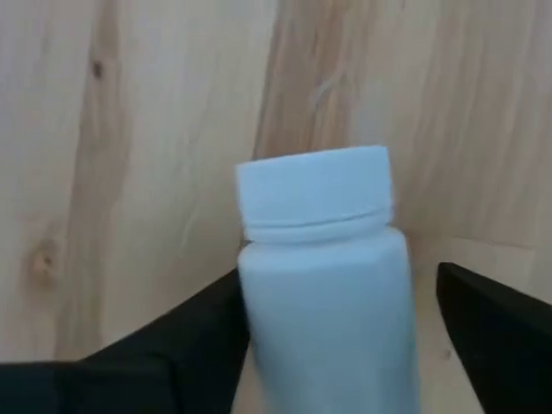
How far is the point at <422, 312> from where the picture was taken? 0.109 metres
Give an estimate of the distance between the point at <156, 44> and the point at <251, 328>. 0.075 metres
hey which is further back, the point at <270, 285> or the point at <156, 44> The point at <156, 44>
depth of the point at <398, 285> 0.079 metres
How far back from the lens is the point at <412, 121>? 0.103 metres
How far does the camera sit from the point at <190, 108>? 0.101 metres
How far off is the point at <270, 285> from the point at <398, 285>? 0.028 metres
